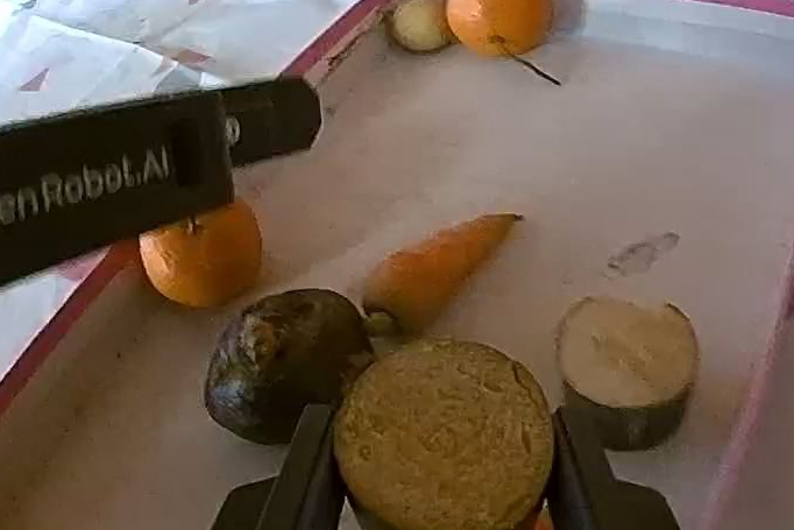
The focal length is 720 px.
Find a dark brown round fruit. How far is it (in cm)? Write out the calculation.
Location: (293, 353)
Endpoints: (221, 426), (347, 299)
Size in the image = √((347 − 221)² + (426 − 299)²) = 179 px
Actual size ≈ 4.7 cm
Distance = focal length × actual size / size in the image = 720 × 4.7 / 179 = 18.9 cm
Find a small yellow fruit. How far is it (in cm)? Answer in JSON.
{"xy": [416, 21], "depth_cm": 28.6}
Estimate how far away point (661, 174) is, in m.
0.223
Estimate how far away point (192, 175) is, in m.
0.091
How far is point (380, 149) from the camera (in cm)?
26.0
